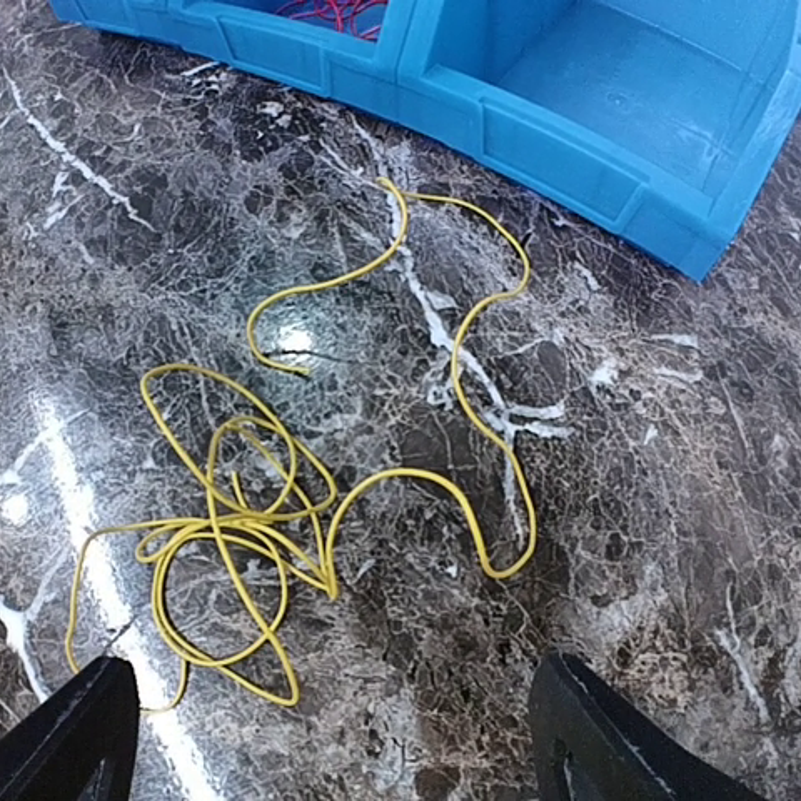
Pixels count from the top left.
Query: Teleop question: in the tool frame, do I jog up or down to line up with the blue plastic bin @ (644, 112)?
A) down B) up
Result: B) up
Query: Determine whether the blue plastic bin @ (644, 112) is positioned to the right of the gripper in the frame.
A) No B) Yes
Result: B) Yes
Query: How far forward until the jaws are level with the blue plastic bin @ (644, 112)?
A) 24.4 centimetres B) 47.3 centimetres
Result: A) 24.4 centimetres
